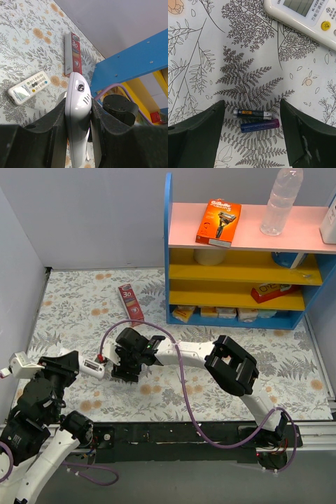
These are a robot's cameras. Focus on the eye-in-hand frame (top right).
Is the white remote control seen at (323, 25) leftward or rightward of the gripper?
Right
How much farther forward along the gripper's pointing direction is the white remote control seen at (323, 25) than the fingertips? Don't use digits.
Four centimetres
